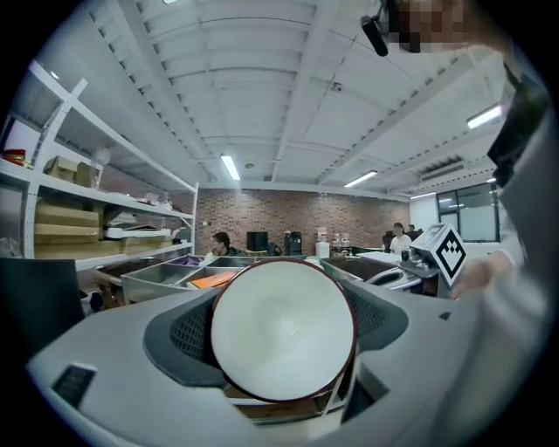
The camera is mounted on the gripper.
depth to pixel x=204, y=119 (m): 1.53
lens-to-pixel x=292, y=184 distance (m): 3.87
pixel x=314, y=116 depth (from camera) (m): 1.64
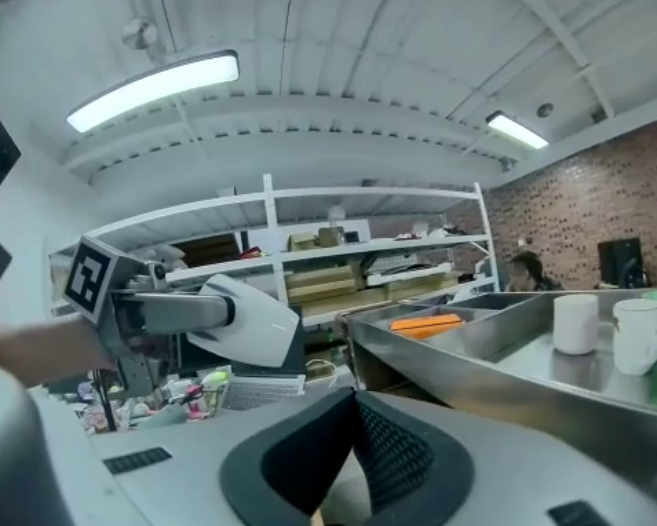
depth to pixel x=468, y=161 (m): 2.50
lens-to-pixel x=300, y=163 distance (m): 2.05
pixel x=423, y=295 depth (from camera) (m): 1.40
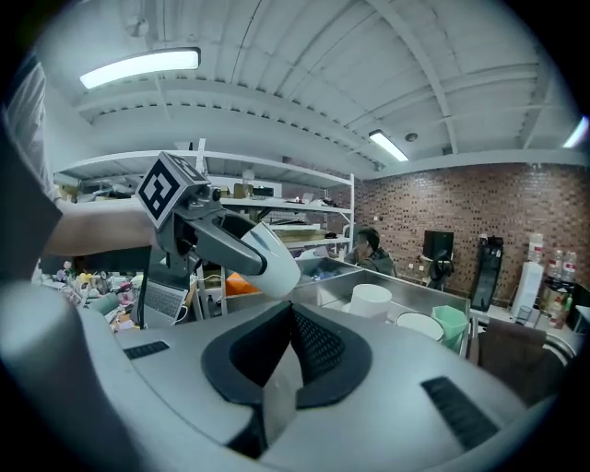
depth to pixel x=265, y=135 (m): 1.79
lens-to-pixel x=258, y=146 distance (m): 1.95
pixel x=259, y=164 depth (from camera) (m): 1.27
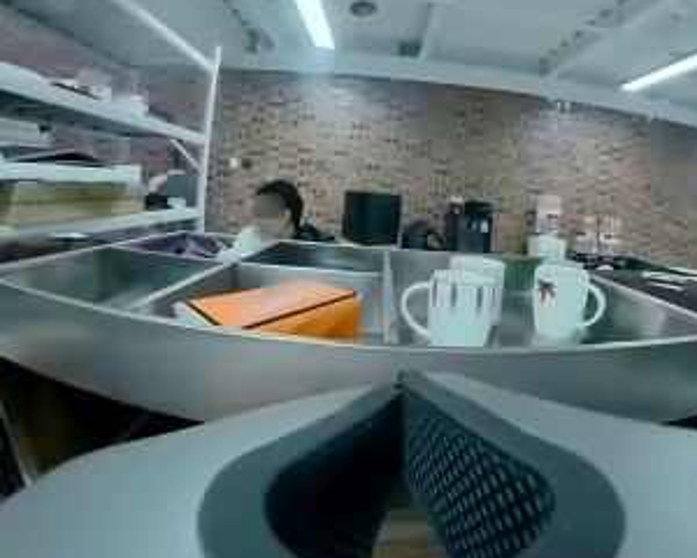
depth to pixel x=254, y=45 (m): 3.17
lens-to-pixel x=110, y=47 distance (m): 1.39
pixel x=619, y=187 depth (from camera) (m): 3.29
